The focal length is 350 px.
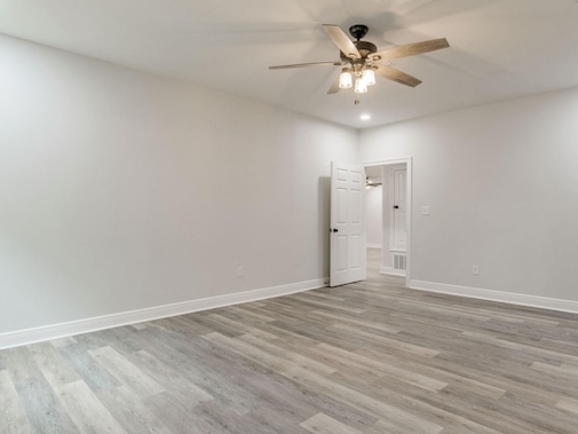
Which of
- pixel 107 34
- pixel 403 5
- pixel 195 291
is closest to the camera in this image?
pixel 403 5

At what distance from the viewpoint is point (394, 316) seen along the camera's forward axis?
3989mm

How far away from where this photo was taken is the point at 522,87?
4.17m

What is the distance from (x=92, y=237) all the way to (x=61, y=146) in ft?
3.05

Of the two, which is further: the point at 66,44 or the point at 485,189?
the point at 485,189

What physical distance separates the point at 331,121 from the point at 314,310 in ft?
10.9

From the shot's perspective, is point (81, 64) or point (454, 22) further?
point (81, 64)

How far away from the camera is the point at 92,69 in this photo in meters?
3.79

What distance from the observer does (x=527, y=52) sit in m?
3.26

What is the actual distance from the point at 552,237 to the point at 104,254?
533cm

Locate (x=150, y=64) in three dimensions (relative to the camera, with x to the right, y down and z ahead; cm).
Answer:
(-145, -161, 389)

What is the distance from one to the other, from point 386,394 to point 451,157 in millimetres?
4119

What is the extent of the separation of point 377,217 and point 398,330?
8923 millimetres

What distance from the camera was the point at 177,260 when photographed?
4293 mm

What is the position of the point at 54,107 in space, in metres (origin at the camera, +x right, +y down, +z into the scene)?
(-2.24, -1.05, 3.59)

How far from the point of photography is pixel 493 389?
7.29 ft

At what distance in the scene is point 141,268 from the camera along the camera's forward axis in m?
4.03

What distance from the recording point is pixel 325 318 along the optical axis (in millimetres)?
3960

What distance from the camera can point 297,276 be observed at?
5.49 m

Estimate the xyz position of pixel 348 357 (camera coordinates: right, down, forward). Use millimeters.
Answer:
(502, 1176, 2834)

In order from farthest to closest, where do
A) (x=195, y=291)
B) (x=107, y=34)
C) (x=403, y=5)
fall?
(x=195, y=291) → (x=107, y=34) → (x=403, y=5)

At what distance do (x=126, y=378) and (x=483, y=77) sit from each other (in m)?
4.59
